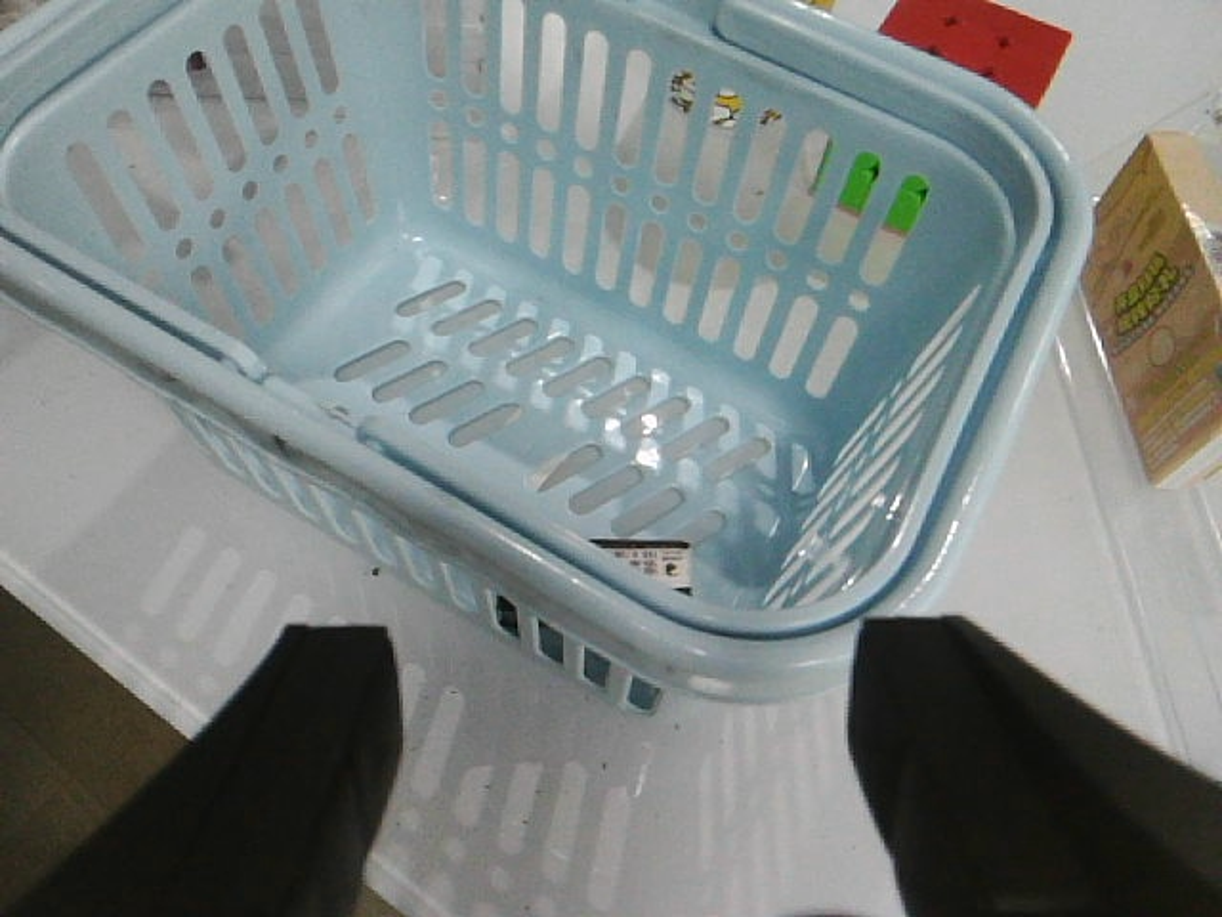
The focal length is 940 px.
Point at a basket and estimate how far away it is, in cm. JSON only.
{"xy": [516, 281], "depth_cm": 48.2}
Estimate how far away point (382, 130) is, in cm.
43.7
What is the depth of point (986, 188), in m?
0.32
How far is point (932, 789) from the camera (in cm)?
8.6
